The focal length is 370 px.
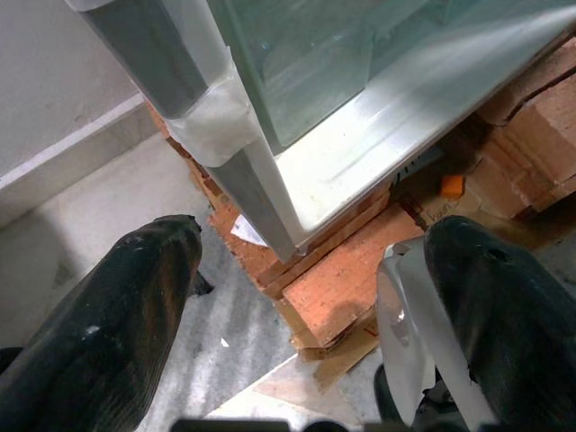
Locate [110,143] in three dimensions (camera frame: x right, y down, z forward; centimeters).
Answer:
(-35.5, -14.0, 70.2)

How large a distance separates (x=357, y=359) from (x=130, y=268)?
1.482 feet

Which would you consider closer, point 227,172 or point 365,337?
point 227,172

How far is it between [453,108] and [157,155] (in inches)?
21.77

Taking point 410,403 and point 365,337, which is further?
point 365,337

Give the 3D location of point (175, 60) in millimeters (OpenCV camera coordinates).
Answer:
(-36, -48, 111)

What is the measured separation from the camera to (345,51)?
312mm

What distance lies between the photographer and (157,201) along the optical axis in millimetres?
682

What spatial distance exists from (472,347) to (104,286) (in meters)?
0.075

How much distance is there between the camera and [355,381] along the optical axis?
1.754 ft

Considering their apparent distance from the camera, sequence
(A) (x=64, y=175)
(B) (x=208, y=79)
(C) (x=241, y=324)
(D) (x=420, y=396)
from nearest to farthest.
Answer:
(B) (x=208, y=79)
(D) (x=420, y=396)
(C) (x=241, y=324)
(A) (x=64, y=175)

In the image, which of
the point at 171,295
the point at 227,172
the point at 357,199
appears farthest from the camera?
the point at 357,199

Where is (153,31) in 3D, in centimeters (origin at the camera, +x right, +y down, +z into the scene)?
(-3.9, -5.2, 10.1)

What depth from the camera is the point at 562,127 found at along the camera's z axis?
0.396 metres

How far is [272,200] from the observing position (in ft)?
0.754

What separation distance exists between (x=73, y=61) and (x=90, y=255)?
0.330m

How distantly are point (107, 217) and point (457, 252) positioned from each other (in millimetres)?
714

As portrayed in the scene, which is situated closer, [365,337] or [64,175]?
[365,337]

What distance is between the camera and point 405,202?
0.598 meters

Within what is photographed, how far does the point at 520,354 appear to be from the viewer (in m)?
0.063

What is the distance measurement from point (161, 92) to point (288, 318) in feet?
1.637

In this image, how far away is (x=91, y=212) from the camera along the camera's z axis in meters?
0.689

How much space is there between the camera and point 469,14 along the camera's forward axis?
385 mm
